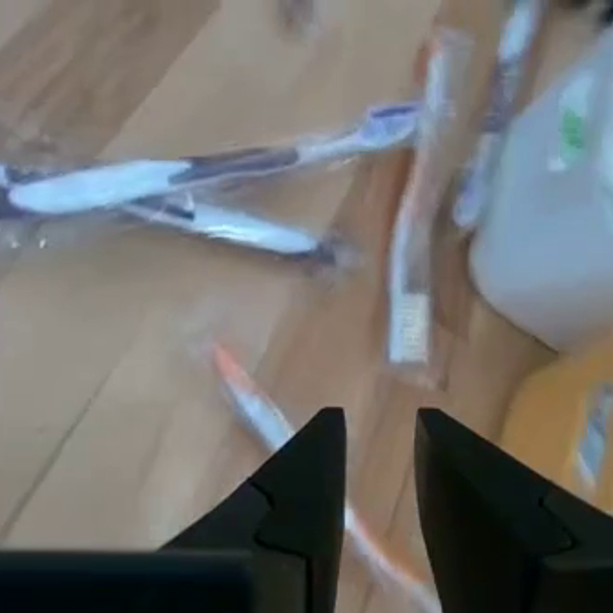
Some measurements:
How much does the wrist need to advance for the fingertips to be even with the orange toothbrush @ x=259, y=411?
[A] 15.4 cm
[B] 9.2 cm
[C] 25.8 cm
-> [B] 9.2 cm
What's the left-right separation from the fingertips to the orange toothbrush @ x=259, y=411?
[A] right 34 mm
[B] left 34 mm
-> [B] left 34 mm
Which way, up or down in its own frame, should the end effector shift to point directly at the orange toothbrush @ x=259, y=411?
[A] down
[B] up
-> [A] down
